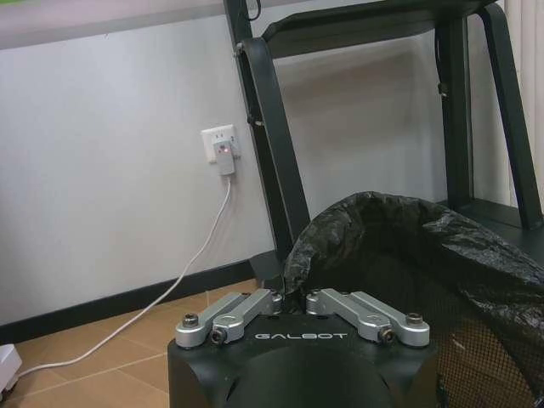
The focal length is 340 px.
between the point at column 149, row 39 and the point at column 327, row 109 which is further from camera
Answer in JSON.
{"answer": "point at column 327, row 109"}
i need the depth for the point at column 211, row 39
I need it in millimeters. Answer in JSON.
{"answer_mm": 805}
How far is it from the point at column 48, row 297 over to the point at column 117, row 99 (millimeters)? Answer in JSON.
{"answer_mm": 543}
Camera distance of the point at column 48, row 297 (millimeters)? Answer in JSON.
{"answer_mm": 869}
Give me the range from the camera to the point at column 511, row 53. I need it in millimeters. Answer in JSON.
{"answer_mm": 703}
